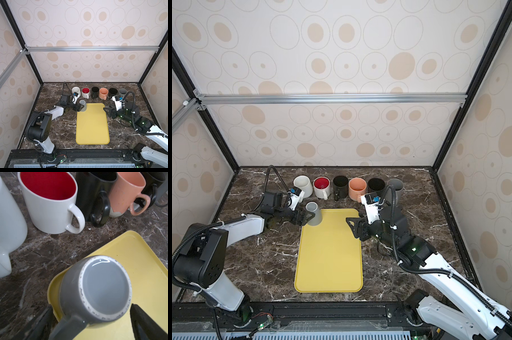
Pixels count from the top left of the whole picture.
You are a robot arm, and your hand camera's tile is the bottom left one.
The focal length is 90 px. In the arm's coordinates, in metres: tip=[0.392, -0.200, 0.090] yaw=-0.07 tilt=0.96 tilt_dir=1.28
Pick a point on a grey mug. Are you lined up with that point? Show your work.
Grey mug: pixel (104, 288)
Going straight down, the gripper lands at: (91, 310)
Offset right in the picture ≈ 0.006 m
Offset up in the picture ≈ 0.017 m
Picture right, in the arm's axes = (cos(yaw), sin(yaw)) = (cos(-0.07), sin(-0.07)) = (0.998, -0.070)
Picture up, in the arm's axes = (-sin(yaw), cos(yaw)) = (0.070, 0.998)
Move = offset right × picture right + offset up × picture up = 0.006 × (0.998, -0.070) + 0.017 × (0.070, 0.998) = (0.007, 0.017) m
Goal = tip + move = (0.392, -0.200) + (0.007, 0.017) = (0.399, -0.183) m
Length of the move = √(0.007² + 0.017²) = 0.018 m
Lined up (within 0.02 m)? 0.018 < 0.02, so yes
